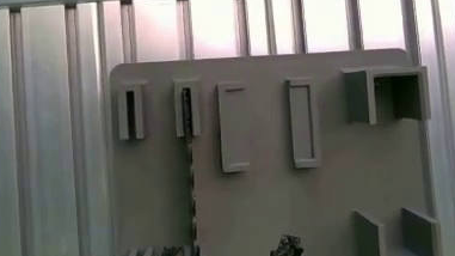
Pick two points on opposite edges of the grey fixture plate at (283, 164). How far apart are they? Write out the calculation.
Physical span ≈ 21.0 cm
Opposite edges: (116, 205), (425, 187)
Span in the image = sqrt((425 - 116)^2 + (205 - 187)^2) = 310 px
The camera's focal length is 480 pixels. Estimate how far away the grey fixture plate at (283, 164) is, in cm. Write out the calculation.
Distance = focal length * physical span / span in the image = 480 * 21.0 / 310 = 32.5 cm
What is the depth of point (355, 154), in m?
0.321
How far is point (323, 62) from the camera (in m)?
0.325
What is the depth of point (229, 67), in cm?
32.3
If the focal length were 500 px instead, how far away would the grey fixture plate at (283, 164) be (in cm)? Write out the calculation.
Distance = focal length * physical span / span in the image = 500 * 21.0 / 310 = 33.9 cm
